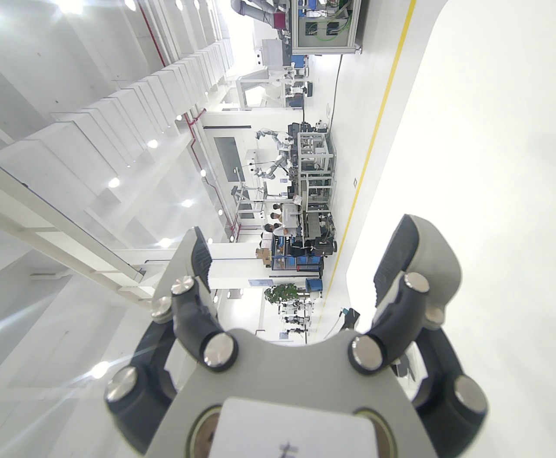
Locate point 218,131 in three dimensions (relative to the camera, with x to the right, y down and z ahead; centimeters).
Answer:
(-261.4, -281.9, 657.8)

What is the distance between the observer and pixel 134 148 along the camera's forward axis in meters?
3.18

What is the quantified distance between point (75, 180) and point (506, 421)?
3847mm

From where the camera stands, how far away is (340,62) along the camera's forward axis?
3.47 meters

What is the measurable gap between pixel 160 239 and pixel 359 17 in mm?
5736

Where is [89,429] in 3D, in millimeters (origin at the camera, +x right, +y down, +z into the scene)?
(-4017, 4211, 3686)

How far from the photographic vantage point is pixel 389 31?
6.103ft

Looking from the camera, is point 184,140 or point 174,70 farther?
point 184,140

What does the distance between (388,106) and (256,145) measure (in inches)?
211.00

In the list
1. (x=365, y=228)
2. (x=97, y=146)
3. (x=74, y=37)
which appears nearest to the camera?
(x=365, y=228)

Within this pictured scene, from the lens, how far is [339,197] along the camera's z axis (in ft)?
12.67

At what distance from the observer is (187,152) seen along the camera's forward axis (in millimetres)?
5454

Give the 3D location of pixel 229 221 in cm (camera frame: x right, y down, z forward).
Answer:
(-248.7, 28.1, 732.5)

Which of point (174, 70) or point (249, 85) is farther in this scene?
point (249, 85)

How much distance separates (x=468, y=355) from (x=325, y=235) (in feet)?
13.86

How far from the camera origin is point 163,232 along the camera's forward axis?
485.9 cm

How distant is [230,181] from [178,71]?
3.59 meters

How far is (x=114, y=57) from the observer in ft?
11.76

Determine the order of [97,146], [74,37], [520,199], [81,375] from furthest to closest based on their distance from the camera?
[81,375], [74,37], [97,146], [520,199]

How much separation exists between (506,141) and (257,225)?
705.4 cm

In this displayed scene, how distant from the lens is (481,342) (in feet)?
0.88

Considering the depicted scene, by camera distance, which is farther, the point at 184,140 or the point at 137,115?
the point at 184,140

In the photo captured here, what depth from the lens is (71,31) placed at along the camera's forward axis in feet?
9.66
